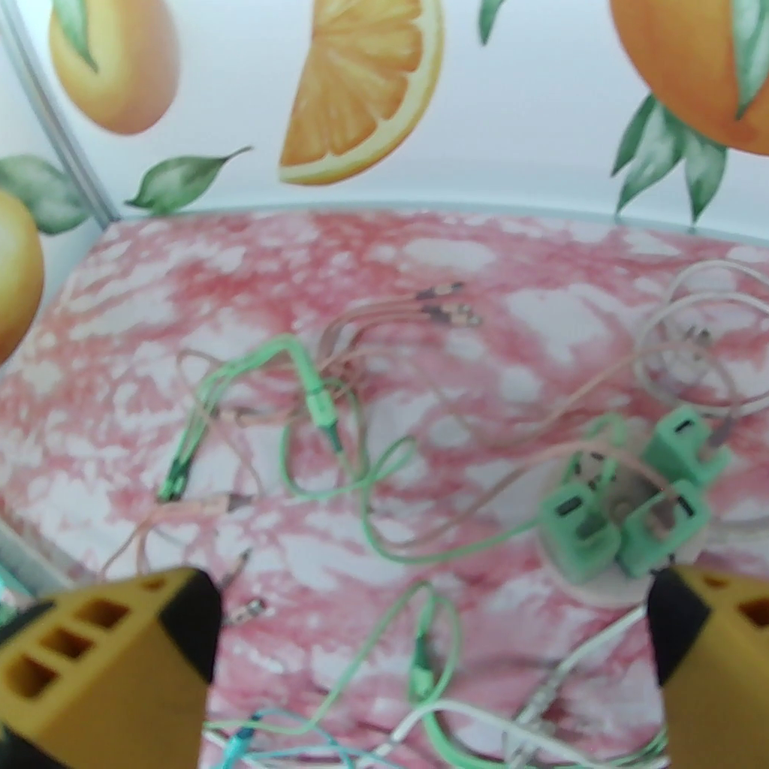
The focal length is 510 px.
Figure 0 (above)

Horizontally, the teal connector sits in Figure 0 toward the right.
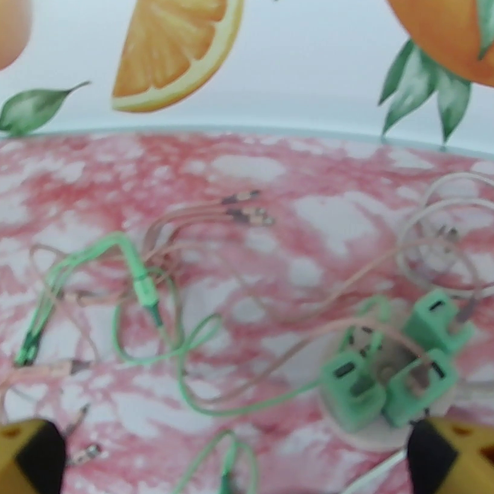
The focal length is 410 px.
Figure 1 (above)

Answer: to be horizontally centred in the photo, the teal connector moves left.
